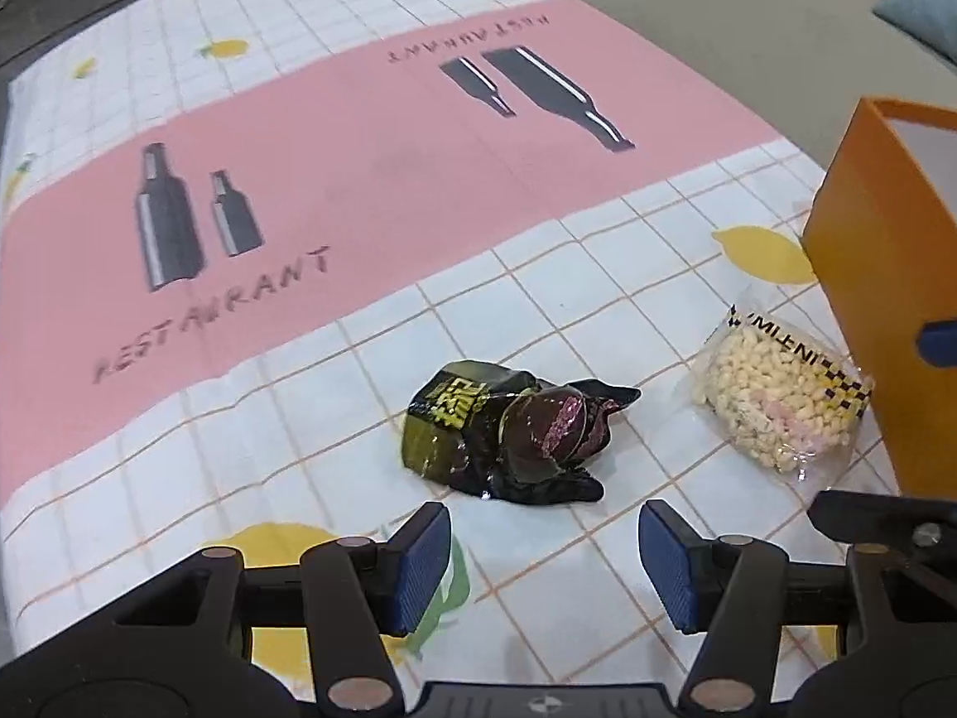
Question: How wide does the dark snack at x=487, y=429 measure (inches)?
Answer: 2.4 in

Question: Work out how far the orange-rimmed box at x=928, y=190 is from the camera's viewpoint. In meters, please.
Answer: 0.239 m

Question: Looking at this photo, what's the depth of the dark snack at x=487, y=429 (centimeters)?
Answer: 26.4 cm

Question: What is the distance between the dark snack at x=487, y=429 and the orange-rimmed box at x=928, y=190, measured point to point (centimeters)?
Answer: 23.3 cm

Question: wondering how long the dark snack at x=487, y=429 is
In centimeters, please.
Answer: 8.6 cm

